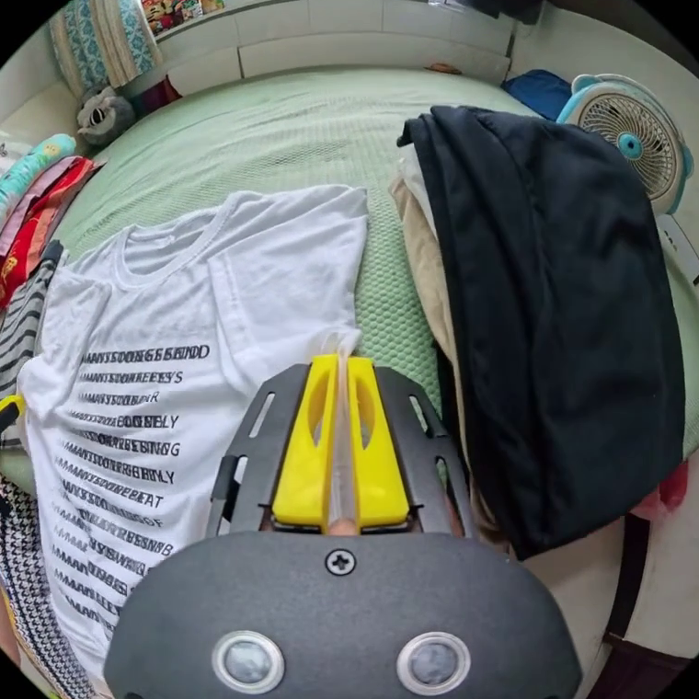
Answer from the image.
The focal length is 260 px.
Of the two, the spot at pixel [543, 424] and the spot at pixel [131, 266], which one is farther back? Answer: The spot at pixel [131, 266].
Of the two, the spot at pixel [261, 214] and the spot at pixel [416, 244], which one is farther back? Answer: The spot at pixel [261, 214].
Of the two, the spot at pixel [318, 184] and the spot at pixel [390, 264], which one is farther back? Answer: The spot at pixel [318, 184].
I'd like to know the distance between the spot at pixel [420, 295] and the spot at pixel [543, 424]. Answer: Approx. 0.118m.
